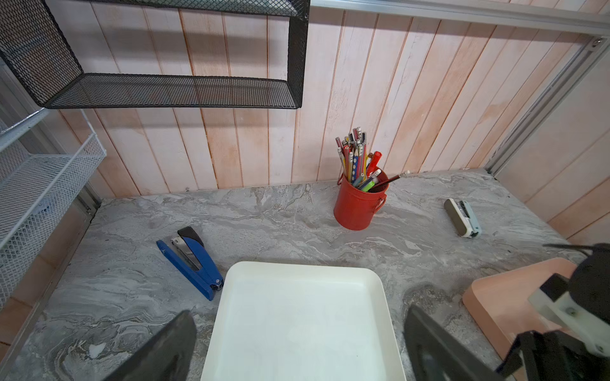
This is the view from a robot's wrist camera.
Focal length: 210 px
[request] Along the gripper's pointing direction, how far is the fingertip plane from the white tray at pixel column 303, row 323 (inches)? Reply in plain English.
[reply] Moving straight along its axis, the tool tip reaches the level of the white tray after 6.3 inches.
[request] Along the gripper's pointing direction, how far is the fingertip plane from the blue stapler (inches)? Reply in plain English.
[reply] Moving straight along its axis, the tool tip reaches the level of the blue stapler after 9.2 inches.
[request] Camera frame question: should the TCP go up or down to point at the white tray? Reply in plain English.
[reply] For the jaws to point directly at the white tray, the camera frame direction is down.
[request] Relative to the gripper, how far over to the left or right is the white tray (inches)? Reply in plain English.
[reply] Relative to the jaws, the side-to-side position of the white tray is 0.3 inches to the right.
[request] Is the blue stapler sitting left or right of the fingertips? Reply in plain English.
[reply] To center on the blue stapler, the arm must translate left.
